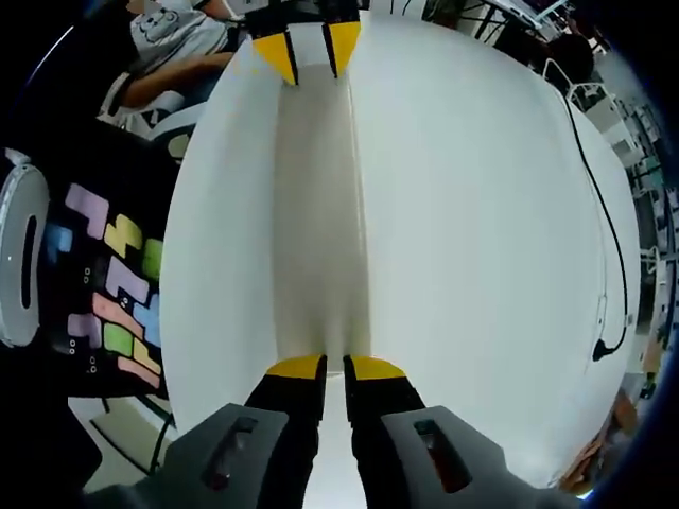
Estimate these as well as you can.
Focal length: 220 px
Is pixel x=447, y=315 at a shallower depth than pixel x=285, y=325? (Y/N)
Answer:
N
Straight-line distance, pixel x=447, y=315 to pixel x=185, y=221?
Answer:
0.224 m
Give the depth of pixel x=185, y=221 relative to the camera.
Answer:
0.157 m
What depth would a depth sensor at the camera report for pixel x=365, y=108?
Answer:
0.166 m
depth of pixel x=468, y=280
Answer:
0.152 m
what is distance of pixel x=259, y=183 to the camera
Answer:
0.159 m
Tell me the distance from the viewpoint to pixel x=272, y=150.
Answer:
0.162 m
Find the real distance, not the image one, between pixel x=272, y=150 and pixel x=468, y=280.
Answer:
0.187 m
